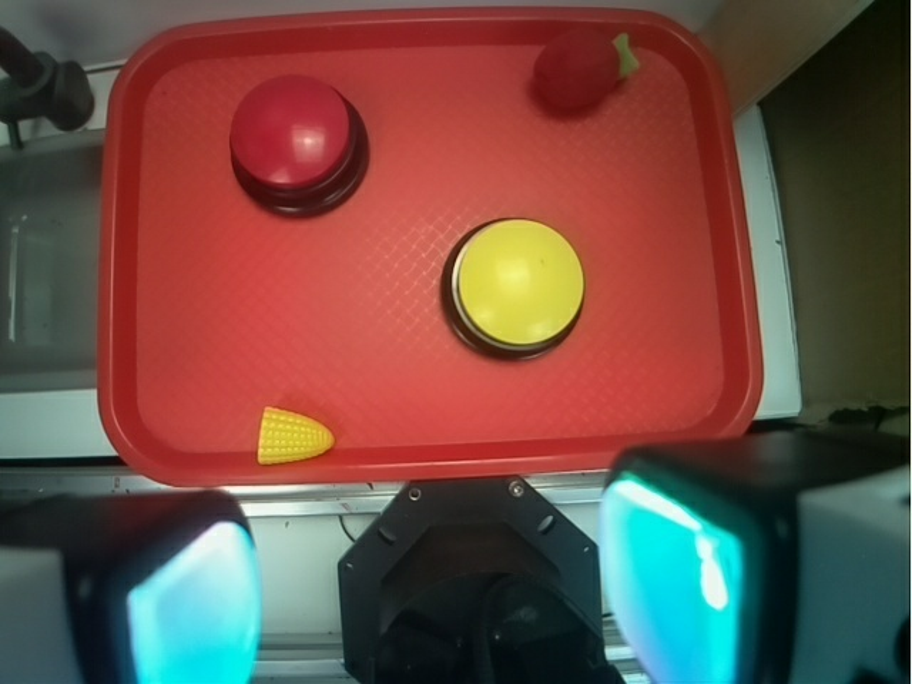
Would the small yellow toy corn make it through a 6 centimetres-wide passage? Yes or no? -> yes
Estimate depth: the red button. Say it as you would aloud. -> twenty-seven centimetres
What's the depth to the small yellow toy corn? Say it as you would aloud. -> twenty-seven centimetres
Measure the small yellow toy corn for me, longest side. Say it as you would aloud. -> four centimetres
Range to the red toy strawberry? Say it as you would aloud. -> twenty-nine centimetres
How far would I have to move to get from the red button seen at [294, 131] to the red toy strawberry seen at [577, 70] in a straight line? Say it as you would aloud. -> eighteen centimetres
